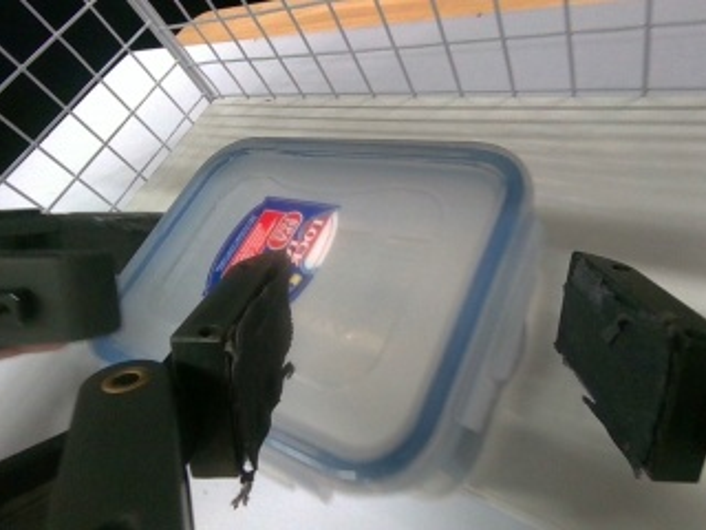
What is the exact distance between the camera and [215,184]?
177mm

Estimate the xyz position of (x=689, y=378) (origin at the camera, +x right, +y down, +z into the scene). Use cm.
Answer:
(4.7, 1.6, 6.4)

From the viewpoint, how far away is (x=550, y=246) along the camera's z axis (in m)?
0.160

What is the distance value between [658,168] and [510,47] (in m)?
0.108

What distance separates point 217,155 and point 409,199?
0.090 m

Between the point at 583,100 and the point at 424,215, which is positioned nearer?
the point at 424,215

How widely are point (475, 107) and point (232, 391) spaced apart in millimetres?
187

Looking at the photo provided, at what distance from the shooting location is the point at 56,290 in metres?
0.126

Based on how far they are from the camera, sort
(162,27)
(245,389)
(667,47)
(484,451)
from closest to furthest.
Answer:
(245,389) → (484,451) → (667,47) → (162,27)

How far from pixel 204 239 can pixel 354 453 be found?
9.4cm

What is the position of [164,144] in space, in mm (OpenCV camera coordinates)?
(-122, -78, 318)

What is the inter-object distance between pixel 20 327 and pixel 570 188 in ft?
0.574

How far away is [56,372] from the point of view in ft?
0.870

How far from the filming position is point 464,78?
0.233 meters

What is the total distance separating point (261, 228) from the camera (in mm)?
143

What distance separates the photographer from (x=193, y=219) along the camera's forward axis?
0.170 m

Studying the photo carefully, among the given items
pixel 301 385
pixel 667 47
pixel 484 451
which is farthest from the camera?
pixel 667 47

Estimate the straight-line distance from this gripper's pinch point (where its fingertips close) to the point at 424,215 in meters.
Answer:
0.022

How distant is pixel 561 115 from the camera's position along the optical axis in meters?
0.189

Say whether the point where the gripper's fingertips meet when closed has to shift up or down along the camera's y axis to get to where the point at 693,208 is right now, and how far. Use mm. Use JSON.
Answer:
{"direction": "up", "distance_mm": 24}

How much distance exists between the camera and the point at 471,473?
0.448 ft

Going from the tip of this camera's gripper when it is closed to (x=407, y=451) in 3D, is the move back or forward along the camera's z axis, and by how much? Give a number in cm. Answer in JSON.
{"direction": "back", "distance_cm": 2.0}

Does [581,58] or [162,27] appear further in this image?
[162,27]

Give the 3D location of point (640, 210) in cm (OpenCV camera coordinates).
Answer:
(9.5, -1.8, 15.2)

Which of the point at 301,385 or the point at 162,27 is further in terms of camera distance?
the point at 162,27

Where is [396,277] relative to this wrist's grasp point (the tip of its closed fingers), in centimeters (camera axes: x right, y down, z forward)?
(-0.5, -0.4, 0.3)

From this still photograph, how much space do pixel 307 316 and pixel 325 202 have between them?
0.126ft
